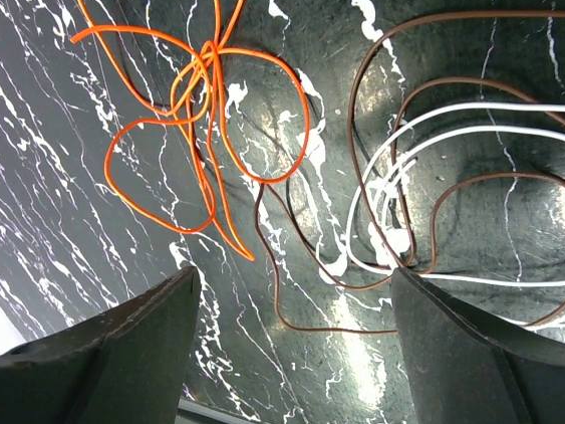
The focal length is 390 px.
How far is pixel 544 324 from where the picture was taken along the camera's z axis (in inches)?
6.28

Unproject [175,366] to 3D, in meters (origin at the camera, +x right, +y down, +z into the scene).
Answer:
(-0.032, 0.046, 0.118)

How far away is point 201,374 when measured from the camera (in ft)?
1.270

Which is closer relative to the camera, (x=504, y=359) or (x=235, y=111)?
(x=504, y=359)

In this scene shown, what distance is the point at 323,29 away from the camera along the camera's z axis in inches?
6.43

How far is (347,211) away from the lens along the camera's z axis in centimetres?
20.1

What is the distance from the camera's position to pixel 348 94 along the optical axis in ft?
0.560

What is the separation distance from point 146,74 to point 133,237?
0.476ft

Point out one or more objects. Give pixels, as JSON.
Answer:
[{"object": "orange cable", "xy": [215, 87]}, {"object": "brown cable", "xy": [352, 108]}]

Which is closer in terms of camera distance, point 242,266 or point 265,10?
point 265,10

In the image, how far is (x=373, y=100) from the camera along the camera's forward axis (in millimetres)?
166

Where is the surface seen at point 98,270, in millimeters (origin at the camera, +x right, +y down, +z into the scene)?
(-181, 58, 391)

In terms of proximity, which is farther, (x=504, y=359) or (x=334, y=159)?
(x=334, y=159)

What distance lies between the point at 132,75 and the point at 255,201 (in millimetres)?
103

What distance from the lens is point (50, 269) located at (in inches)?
18.01

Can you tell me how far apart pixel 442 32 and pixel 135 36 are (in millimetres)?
162

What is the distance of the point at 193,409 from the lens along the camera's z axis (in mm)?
453

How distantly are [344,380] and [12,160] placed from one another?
35.0 cm
